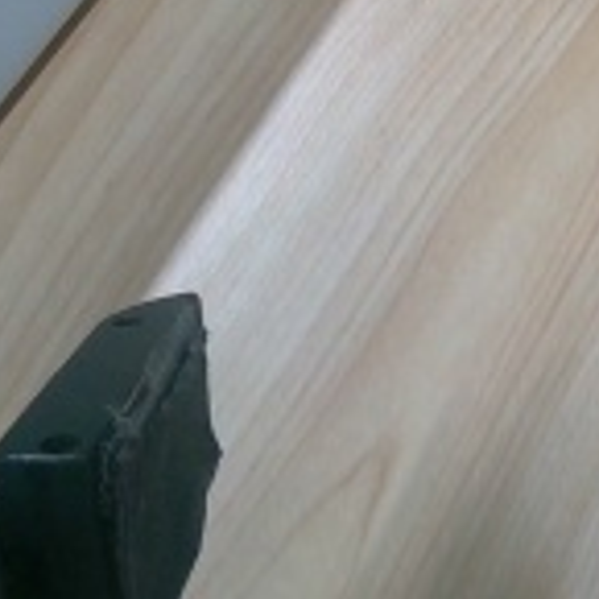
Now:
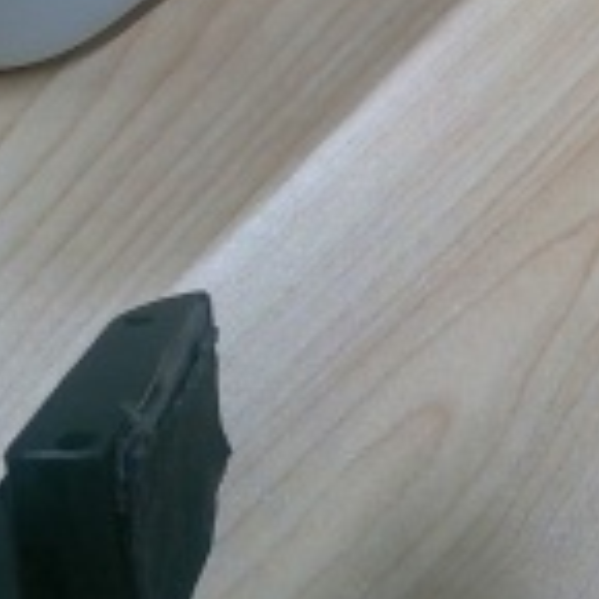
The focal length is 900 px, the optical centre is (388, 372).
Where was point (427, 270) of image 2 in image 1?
hidden
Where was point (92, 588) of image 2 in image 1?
on the gripper
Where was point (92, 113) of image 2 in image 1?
out of view
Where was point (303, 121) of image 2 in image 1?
hidden
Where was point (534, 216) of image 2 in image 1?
[303, 469]
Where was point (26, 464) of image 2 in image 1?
on the gripper
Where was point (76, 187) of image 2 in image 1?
out of view
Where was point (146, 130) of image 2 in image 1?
out of view
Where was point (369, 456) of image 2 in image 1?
out of view
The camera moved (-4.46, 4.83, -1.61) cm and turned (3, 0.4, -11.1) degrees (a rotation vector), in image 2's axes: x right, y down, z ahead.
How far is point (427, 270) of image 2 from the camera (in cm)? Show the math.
Same point in image 1: hidden, so can't triangulate
Depth ~ 15.6 cm
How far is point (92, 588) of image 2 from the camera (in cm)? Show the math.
Same point in image 1: it moves with the camera, so can't triangulate
Depth ~ 7.5 cm
